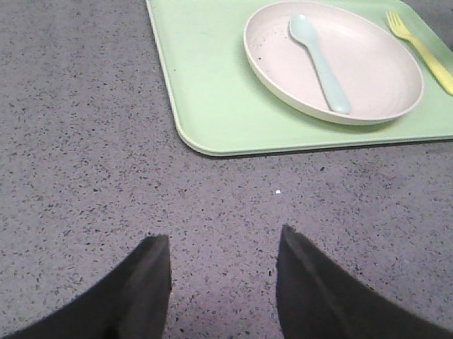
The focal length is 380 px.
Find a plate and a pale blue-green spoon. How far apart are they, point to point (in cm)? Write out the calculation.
Plate: pixel (376, 70), depth ≈ 43.6 cm
Pale blue-green spoon: pixel (302, 30), depth ≈ 44.4 cm
Gap in the image plane ≈ 9.5 cm
Depth gap = 44.4 − 43.6 = 0.8 cm
Straight-line distance = √(gap in the image plane² + depth gap²) = √(9.5² + 0.8²) = 9.5 cm
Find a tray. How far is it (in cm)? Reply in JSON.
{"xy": [227, 114], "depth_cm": 35.8}
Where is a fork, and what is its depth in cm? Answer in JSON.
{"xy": [447, 81], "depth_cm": 44.8}
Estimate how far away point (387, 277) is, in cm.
28.6
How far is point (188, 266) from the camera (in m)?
0.264
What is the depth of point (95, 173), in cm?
29.4
